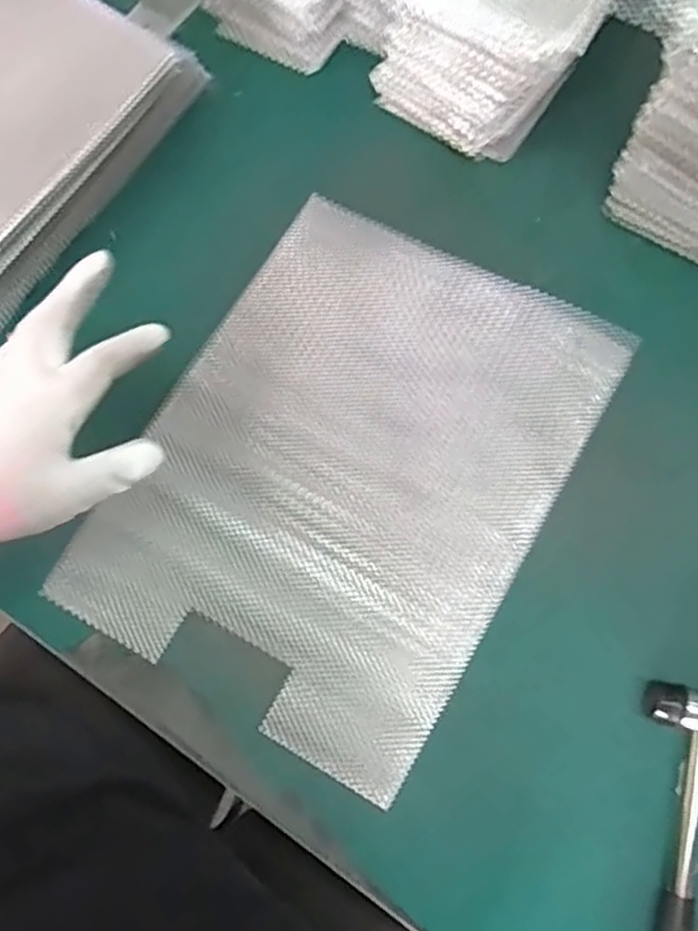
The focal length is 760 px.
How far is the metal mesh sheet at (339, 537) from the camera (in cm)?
49.0
